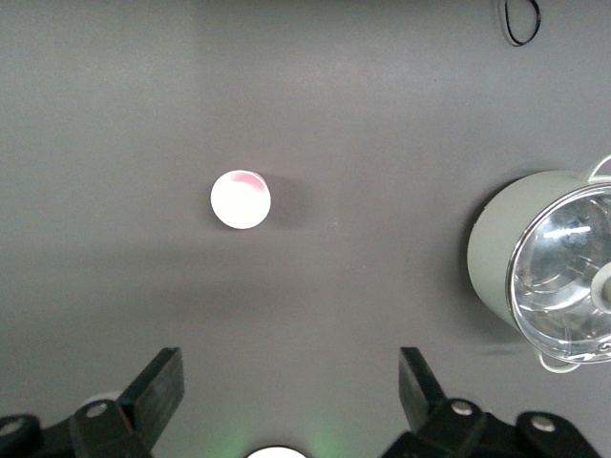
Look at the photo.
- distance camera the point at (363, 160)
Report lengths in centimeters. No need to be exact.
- roughly 55cm
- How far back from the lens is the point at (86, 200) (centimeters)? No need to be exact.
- roughly 55cm
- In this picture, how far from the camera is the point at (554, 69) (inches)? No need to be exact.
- roughly 21in
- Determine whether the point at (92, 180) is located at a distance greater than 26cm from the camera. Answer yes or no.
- yes
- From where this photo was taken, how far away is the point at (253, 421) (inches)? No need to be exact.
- roughly 26in
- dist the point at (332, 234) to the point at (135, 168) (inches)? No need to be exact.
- roughly 12in
